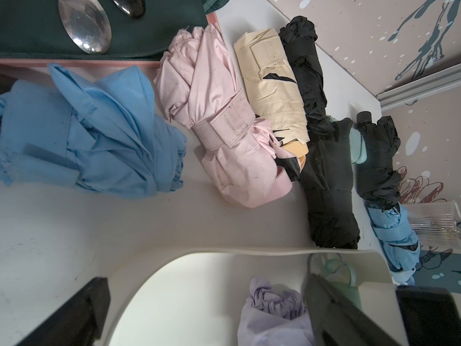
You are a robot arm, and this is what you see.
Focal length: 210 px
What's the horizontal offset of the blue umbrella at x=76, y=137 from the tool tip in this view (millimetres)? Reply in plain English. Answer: With respect to the gripper tips, the lateral displacement of the blue umbrella at x=76, y=137 is 78 millimeters left.
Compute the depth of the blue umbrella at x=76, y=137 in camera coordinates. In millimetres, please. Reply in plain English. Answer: Along the camera's viewing axis, the blue umbrella at x=76, y=137 is 123 millimeters out.
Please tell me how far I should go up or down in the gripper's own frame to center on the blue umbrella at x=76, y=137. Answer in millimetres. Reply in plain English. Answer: For the arm to point straight at the blue umbrella at x=76, y=137, its up/down shift in the gripper's frame is 47 millimeters up.
